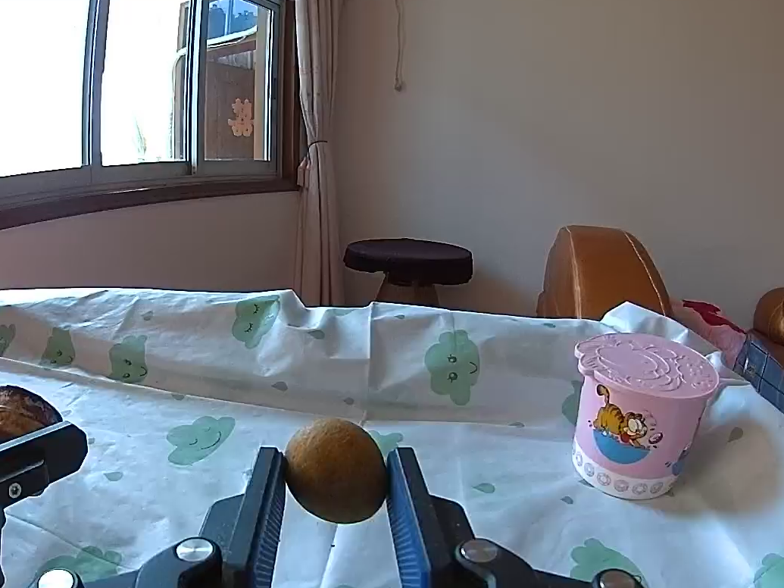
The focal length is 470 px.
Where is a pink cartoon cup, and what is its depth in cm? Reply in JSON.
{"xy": [648, 388], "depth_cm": 22.2}
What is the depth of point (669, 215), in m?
1.79
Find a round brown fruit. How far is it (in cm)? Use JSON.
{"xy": [335, 467], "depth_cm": 11.1}
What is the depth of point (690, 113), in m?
1.57
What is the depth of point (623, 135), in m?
1.79
